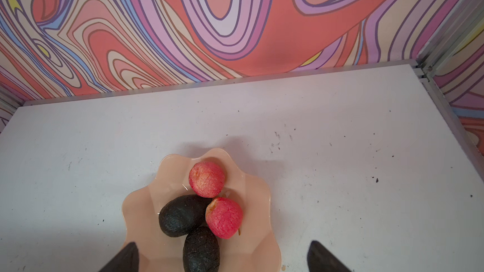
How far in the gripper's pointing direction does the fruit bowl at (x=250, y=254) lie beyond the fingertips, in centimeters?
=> 12.0 centimeters
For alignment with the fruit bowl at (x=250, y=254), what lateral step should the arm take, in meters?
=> right by 0.046 meters
